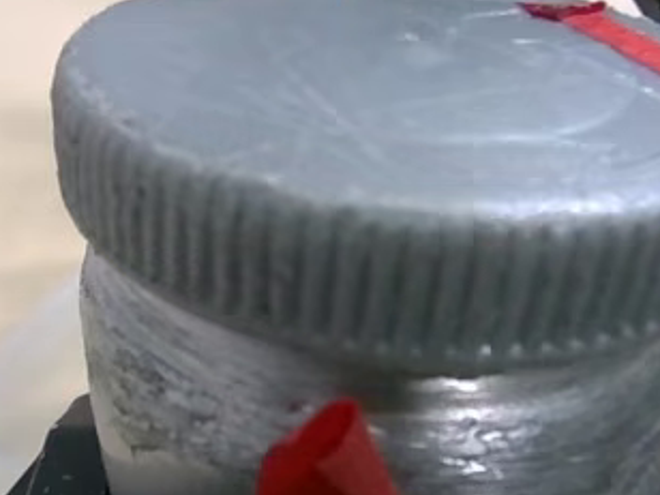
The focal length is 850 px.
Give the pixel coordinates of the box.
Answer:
(1, 412)

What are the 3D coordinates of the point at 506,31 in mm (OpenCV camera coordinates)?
(14, -17, 71)

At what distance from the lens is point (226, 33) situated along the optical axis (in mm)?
67

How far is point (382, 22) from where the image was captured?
0.232 feet

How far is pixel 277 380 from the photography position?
53 millimetres

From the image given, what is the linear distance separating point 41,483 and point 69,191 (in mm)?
25

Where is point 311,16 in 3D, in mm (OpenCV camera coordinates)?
(-2, -19, 71)

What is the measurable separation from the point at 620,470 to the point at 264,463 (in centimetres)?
2.4

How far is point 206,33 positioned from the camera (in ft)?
0.218

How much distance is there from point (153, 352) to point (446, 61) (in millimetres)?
31

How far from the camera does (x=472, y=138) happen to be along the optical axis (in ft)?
0.186

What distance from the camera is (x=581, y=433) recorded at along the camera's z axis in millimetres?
55

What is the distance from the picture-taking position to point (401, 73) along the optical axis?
0.206 feet

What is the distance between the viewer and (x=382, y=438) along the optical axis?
5.2cm
